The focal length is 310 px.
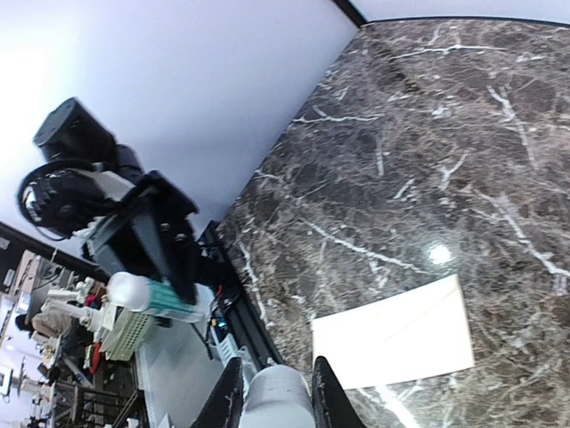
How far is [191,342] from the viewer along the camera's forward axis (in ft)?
2.149

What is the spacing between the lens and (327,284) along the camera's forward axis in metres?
0.451

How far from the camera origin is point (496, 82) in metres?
0.349

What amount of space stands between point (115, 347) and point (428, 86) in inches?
43.31

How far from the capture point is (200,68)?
655mm

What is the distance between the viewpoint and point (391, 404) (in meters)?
0.292

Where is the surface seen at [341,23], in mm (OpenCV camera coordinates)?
(184, -541, 739)

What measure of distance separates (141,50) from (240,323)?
0.630 meters

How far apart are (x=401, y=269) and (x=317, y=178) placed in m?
0.265

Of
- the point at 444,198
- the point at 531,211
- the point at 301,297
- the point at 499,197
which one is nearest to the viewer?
the point at 531,211

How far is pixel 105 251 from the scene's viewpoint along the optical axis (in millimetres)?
211

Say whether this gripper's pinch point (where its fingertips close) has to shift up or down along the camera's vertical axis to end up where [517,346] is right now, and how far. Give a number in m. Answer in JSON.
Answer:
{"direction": "down", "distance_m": 0.080}

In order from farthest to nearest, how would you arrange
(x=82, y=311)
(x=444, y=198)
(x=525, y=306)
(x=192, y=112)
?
(x=82, y=311) > (x=192, y=112) > (x=444, y=198) > (x=525, y=306)

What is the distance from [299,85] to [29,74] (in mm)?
685

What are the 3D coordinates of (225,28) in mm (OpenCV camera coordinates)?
(-122, -445, 636)

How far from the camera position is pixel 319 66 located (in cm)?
76.6

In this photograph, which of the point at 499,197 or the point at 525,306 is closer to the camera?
the point at 525,306

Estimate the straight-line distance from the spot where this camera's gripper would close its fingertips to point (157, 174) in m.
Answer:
0.188

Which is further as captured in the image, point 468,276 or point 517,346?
point 468,276

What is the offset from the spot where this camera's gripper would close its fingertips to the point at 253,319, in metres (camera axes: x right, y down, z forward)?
(-0.043, 0.141, 0.444)

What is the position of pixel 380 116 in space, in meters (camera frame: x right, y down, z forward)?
(0.190, -0.179, 0.517)

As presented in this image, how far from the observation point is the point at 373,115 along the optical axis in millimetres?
531

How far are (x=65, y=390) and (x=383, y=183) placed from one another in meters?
3.368

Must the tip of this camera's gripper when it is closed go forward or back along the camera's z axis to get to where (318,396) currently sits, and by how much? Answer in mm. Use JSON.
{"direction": "back", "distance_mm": 21}

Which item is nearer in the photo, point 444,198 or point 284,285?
point 444,198

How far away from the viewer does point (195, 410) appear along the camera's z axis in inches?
21.03

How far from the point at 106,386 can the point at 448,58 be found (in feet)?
14.351
